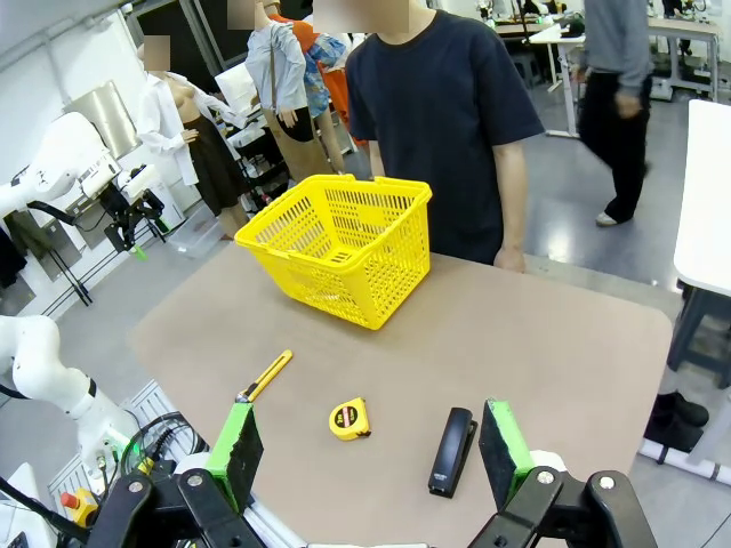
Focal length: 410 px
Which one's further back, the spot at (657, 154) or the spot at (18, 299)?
The spot at (18, 299).

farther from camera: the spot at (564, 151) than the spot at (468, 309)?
Yes.

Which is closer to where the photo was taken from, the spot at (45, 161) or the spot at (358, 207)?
The spot at (45, 161).

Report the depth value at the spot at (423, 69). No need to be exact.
72 centimetres.

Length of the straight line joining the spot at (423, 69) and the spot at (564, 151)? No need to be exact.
271 centimetres.

